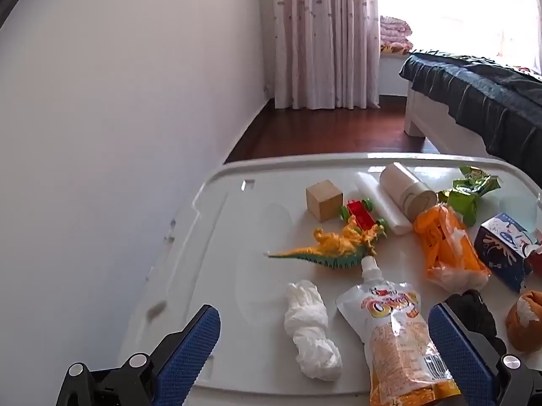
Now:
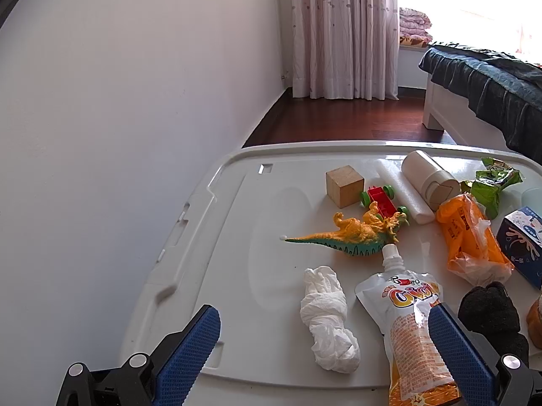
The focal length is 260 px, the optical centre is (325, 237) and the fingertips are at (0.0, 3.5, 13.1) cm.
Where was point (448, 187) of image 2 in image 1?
[425, 197]
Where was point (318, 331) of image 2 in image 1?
[301, 342]
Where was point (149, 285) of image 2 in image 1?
[140, 302]
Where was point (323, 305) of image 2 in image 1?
[305, 317]
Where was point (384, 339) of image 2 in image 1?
[364, 347]
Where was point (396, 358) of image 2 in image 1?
[375, 365]
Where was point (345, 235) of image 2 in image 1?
[325, 250]
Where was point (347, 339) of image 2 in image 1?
[329, 349]
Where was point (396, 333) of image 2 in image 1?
[375, 342]
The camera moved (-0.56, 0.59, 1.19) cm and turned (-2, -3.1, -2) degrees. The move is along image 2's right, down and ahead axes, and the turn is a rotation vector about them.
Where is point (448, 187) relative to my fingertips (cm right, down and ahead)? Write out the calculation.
Same point in image 1: (425, 197)
Lens distortion: too large to triangulate
Depth: about 28.3 cm
Right of the camera: about 14.8 cm
Down from the camera: about -6.0 cm
From the fingertips = (right, down, depth) - fingertips = (14.8, -6.0, 28.3) - (0.0, 3.5, 13.1) = (14.8, -9.5, 15.2) cm
Would the fingertips close on that exact spot? no
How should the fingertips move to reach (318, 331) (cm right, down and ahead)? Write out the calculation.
Same point in image 1: (301, 342)
Lens distortion: small
With the camera's turn undone = (301, 342) rotated by (2, 3.1, 2) degrees = (312, 331)
Disparity in x = 312 - 318 = -6 px, too small to triangulate
Depth: about 17.6 cm
Right of the camera: about -0.5 cm
Down from the camera: about 6.7 cm
From the fingertips = (right, down, depth) - fingertips = (-0.5, 6.7, 17.6) - (0.0, 3.5, 13.1) = (-0.5, 3.2, 4.5) cm
Would the fingertips close on that exact spot? no
